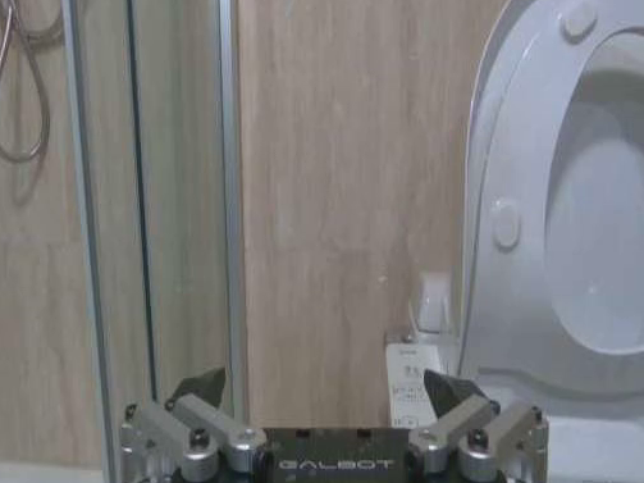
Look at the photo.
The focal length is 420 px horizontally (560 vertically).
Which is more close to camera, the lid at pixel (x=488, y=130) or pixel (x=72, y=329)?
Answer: The lid at pixel (x=488, y=130).
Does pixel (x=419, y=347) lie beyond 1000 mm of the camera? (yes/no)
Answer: No.
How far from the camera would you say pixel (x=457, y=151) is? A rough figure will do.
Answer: 910 mm.
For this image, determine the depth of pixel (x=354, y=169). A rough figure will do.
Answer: 935 mm.
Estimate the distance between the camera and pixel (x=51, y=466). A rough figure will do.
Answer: 1027 mm.
